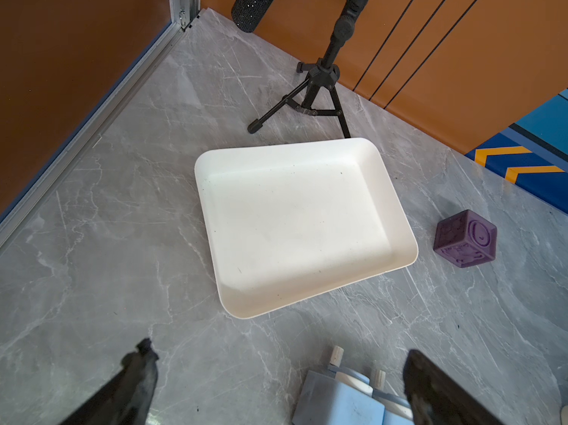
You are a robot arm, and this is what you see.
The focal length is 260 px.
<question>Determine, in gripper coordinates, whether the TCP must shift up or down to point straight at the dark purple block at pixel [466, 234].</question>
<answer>down</answer>
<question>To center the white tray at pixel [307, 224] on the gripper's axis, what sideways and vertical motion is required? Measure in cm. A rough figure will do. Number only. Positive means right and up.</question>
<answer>[3, -8]</answer>
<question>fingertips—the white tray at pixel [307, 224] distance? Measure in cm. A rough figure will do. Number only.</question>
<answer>27</answer>
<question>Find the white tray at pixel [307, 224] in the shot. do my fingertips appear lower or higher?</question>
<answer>lower</answer>
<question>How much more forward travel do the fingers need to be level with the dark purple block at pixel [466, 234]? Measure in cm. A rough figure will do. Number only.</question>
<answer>26</answer>
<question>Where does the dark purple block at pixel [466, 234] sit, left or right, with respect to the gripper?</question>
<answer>right</answer>
